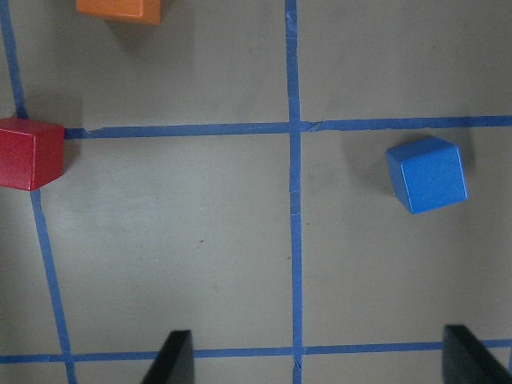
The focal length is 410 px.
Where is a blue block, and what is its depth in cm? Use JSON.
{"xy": [425, 166], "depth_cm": 33.5}
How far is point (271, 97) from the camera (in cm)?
36.7
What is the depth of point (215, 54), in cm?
35.6
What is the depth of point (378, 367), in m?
0.448
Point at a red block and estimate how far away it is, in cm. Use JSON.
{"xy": [30, 143], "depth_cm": 32.6}
